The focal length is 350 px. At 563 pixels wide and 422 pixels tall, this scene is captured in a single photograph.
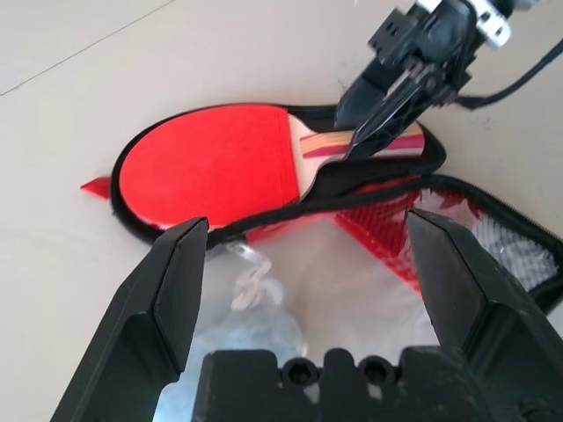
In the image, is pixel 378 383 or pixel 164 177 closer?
pixel 378 383

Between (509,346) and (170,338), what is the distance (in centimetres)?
7.7

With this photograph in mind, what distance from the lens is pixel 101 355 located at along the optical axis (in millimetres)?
67

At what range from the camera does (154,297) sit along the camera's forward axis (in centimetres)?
8.1

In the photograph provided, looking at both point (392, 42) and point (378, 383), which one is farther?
point (392, 42)

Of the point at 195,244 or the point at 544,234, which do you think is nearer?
the point at 195,244

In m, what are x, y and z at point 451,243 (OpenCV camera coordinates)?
(0.046, 0.008, 0.093)

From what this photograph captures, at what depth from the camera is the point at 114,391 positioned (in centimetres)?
6.8

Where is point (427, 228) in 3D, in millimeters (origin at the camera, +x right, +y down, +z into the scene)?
(45, 5, 108)

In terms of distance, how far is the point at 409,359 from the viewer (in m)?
0.062

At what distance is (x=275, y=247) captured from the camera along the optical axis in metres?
0.257

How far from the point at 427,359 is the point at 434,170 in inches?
10.31

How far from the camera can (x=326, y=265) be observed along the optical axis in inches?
9.72

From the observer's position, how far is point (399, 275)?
0.225 m

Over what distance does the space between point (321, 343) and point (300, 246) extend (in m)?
0.072

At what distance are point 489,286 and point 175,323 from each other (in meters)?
0.077

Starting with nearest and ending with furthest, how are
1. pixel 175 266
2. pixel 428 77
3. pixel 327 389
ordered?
1. pixel 327 389
2. pixel 175 266
3. pixel 428 77

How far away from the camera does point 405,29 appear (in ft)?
0.769

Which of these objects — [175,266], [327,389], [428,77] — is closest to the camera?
[327,389]

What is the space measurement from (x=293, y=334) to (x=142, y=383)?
0.146m

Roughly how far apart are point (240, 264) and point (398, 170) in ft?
0.489

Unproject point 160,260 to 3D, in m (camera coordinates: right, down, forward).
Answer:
(-0.033, 0.013, 0.094)

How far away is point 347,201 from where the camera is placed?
25.7cm
